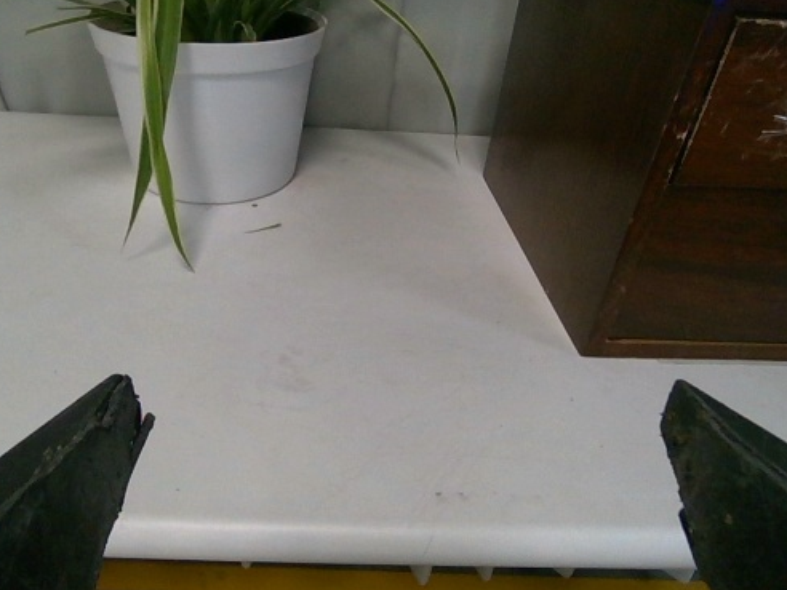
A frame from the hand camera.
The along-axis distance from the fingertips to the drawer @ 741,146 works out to 217 millimeters.
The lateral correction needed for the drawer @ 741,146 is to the right.
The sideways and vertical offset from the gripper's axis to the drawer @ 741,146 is 186 millimeters to the right and 28 millimeters down.
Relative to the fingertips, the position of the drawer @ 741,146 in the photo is higher.
